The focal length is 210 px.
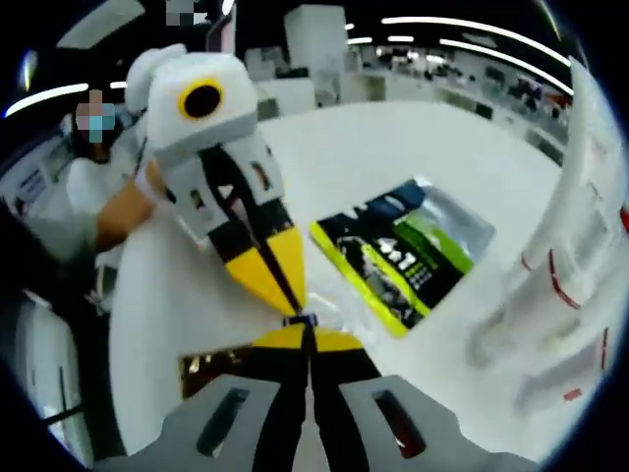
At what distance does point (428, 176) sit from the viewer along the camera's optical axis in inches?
9.07

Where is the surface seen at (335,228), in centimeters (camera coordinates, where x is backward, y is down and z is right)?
(-18.3, -0.6, 2.1)

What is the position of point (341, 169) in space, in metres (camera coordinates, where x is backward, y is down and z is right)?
(-0.255, -0.084, 0.038)

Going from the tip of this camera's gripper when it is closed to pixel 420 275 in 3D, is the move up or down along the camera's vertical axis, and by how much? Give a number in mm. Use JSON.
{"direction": "up", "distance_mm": 25}

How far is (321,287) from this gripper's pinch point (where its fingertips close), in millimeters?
26

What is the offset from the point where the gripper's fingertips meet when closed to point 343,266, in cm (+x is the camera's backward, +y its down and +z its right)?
(-2.8, -3.2, 1.3)

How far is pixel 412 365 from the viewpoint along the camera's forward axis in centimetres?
9.8

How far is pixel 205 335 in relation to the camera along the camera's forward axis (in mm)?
123

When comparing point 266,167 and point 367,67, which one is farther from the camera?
point 367,67

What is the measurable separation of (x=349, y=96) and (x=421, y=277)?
139.85 inches

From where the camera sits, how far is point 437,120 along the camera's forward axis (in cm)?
42.4

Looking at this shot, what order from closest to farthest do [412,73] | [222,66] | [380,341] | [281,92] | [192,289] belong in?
[222,66] < [380,341] < [192,289] < [281,92] < [412,73]

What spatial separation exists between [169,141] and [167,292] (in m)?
0.134

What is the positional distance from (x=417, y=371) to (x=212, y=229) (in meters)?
0.150

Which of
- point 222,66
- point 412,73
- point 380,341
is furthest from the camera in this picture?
point 412,73

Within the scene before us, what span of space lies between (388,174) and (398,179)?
0.016 metres

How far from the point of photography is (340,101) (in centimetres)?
292.5

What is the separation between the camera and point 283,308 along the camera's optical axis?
4.60 inches

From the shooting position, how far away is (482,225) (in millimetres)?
165

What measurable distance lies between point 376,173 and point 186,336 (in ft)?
0.852

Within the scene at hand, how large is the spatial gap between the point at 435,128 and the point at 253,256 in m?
0.484

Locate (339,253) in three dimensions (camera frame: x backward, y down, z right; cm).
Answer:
(-16.4, 1.4, 2.2)

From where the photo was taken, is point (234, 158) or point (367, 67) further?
point (367, 67)

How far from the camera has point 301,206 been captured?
21.0cm

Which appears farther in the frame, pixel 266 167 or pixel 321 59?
pixel 321 59

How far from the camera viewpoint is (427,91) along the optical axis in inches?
73.28

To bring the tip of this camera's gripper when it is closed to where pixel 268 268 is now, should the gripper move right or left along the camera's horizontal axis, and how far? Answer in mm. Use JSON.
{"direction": "left", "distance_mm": 36}
